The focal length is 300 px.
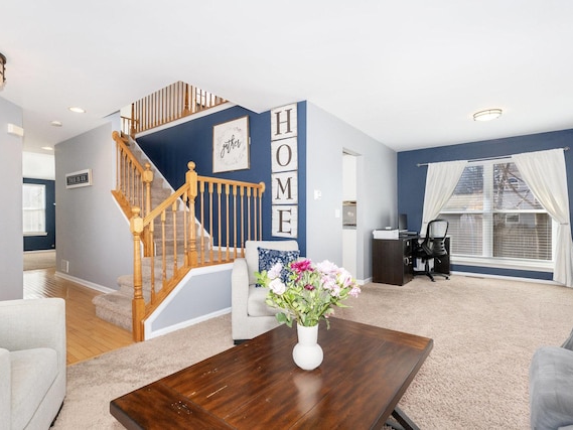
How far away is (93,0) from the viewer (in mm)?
1782

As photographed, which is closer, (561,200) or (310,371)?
(310,371)

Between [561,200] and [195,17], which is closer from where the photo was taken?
[195,17]

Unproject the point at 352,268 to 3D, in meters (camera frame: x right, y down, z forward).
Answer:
(1.10, 0.89, 5.06)

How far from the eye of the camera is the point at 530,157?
16.4ft

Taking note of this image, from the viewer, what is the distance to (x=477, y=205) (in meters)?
5.58

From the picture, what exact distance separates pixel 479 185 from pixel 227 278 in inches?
191

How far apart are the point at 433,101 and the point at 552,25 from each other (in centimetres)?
142

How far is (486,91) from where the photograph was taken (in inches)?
133

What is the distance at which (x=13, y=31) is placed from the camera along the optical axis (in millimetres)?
2065

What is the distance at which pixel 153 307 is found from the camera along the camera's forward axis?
2726 mm

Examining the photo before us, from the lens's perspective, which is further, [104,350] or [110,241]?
[110,241]

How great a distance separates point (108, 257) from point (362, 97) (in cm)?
408

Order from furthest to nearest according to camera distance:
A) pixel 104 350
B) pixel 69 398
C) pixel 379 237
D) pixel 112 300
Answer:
pixel 379 237 → pixel 112 300 → pixel 104 350 → pixel 69 398

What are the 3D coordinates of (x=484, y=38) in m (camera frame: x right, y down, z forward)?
(1.51, -1.35, 2.37)

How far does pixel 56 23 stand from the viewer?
199cm

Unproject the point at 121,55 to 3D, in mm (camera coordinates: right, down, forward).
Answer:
(-1368, -1315, 2416)

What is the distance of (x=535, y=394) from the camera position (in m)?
1.22

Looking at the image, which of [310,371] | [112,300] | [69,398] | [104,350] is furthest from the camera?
[112,300]

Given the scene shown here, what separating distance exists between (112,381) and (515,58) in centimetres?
406

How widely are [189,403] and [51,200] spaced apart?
11146 millimetres

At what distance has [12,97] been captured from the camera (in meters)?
3.17

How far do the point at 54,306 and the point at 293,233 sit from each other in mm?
2477
